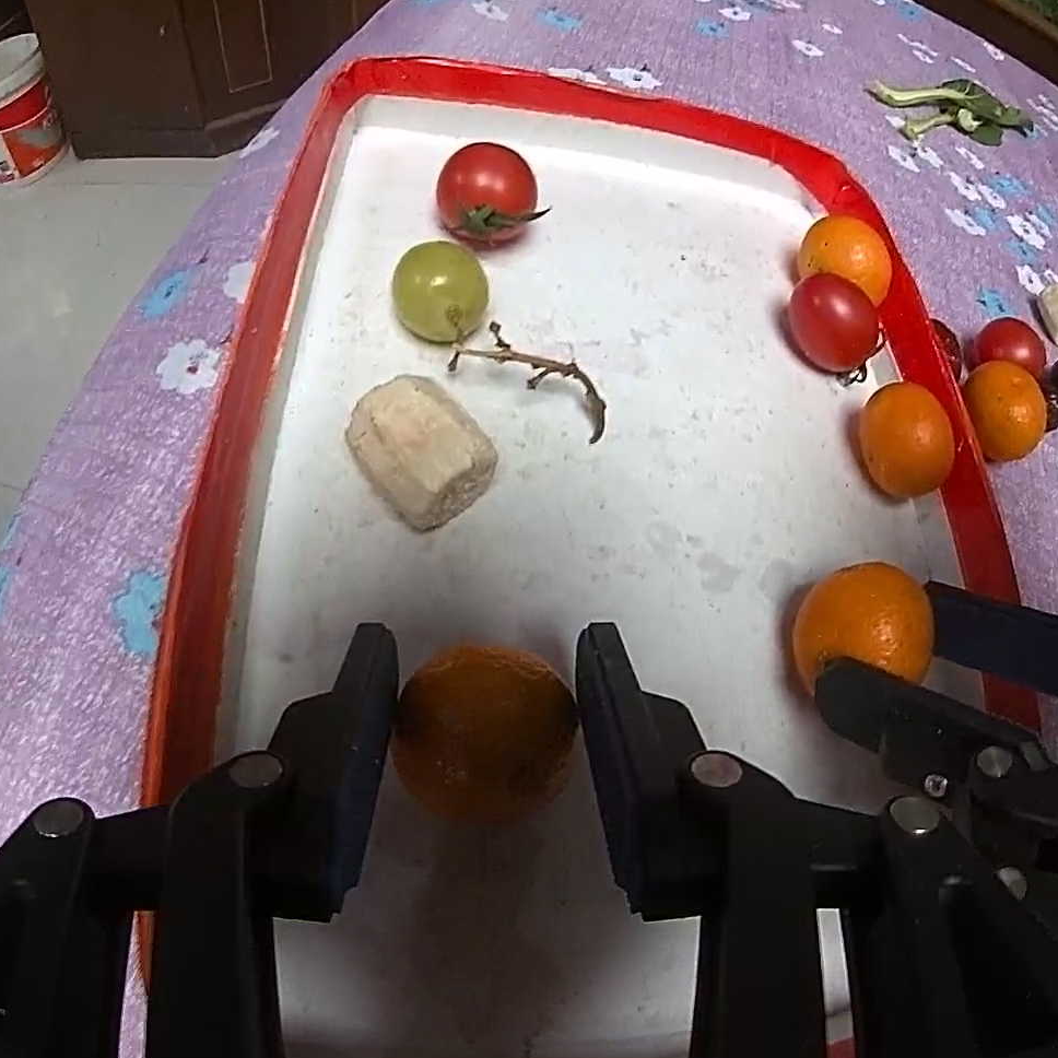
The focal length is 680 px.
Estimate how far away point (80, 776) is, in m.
0.124
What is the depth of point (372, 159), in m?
0.223
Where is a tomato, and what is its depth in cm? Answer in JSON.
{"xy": [485, 190], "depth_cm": 18.3}
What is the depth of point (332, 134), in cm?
20.1
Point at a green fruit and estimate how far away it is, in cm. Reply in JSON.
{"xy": [437, 279], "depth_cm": 16.8}
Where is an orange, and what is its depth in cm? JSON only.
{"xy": [485, 718], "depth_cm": 10.9}
